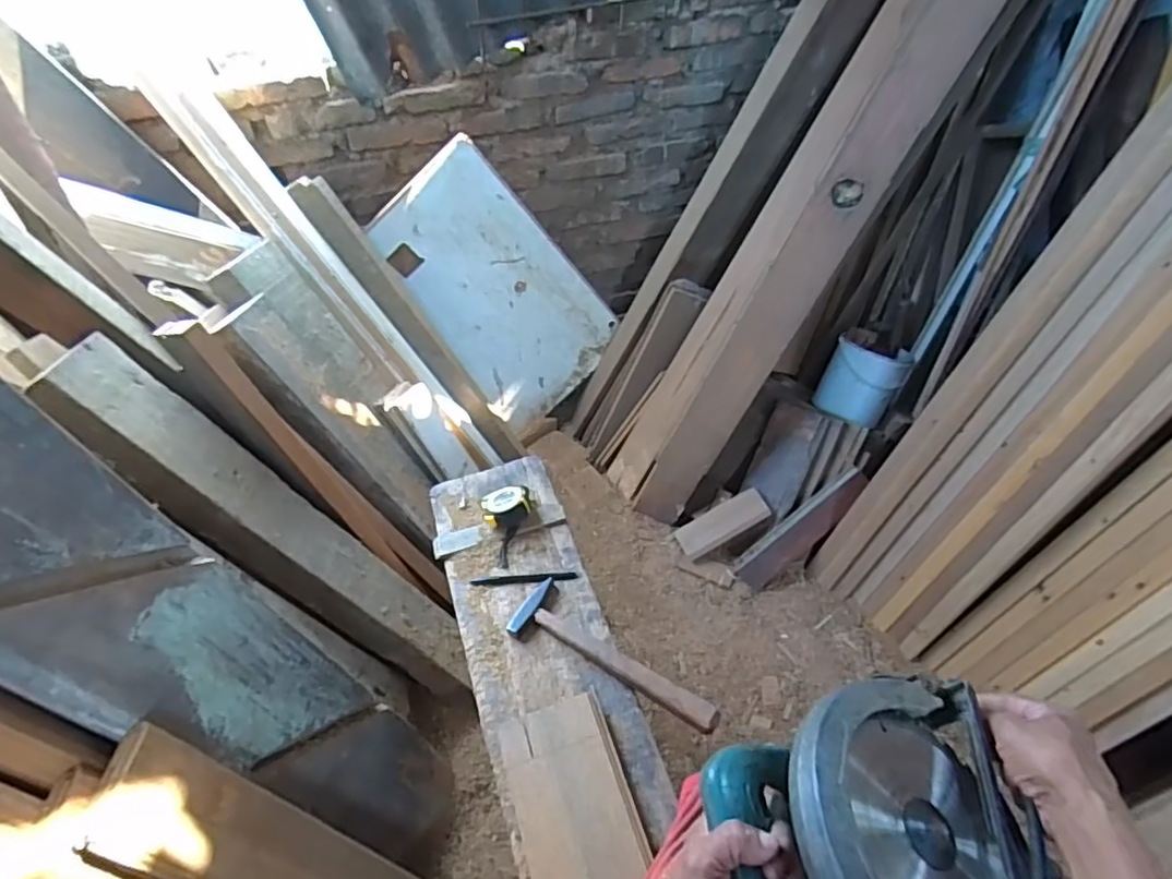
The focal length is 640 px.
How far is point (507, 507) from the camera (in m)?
0.936
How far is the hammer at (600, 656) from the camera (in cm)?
80.2
